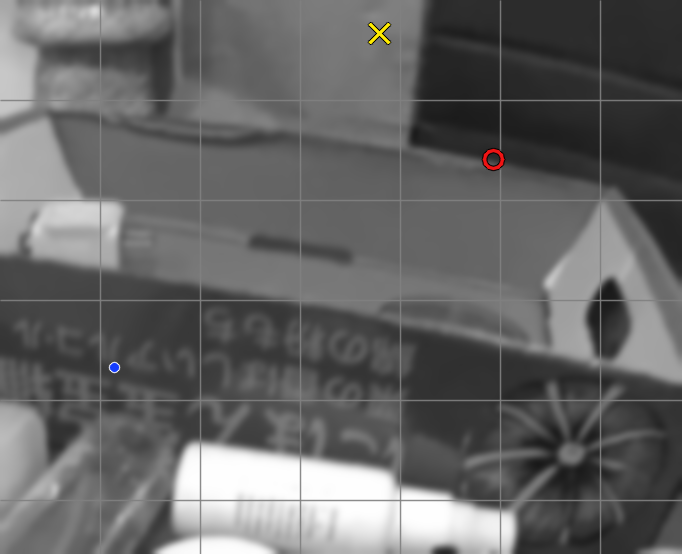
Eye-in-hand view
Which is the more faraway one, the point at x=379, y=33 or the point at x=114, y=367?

Seen from the camera, of the point at x=379, y=33 and the point at x=114, y=367 the further one is the point at x=379, y=33.

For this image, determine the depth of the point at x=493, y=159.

Measured from the camera, the point at x=493, y=159 is 55.4 centimetres away.

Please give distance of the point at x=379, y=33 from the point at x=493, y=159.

Straight-line distance, the point at x=379, y=33 to the point at x=493, y=159: 13.0 centimetres.

